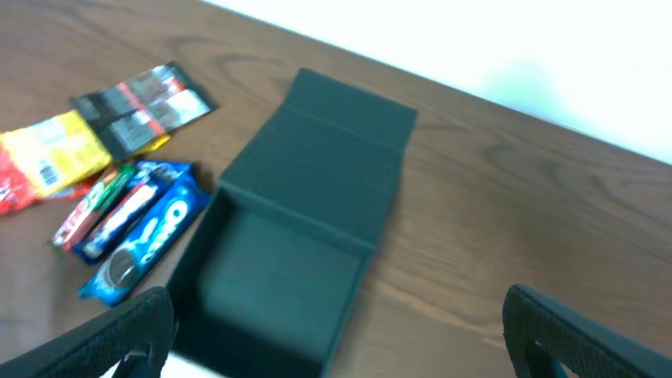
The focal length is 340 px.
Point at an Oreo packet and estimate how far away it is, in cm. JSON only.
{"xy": [148, 242], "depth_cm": 41.1}
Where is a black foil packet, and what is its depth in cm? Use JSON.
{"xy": [137, 110], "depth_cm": 48.3}
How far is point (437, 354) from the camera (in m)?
0.43
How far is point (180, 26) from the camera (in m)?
0.56
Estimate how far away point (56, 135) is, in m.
0.44
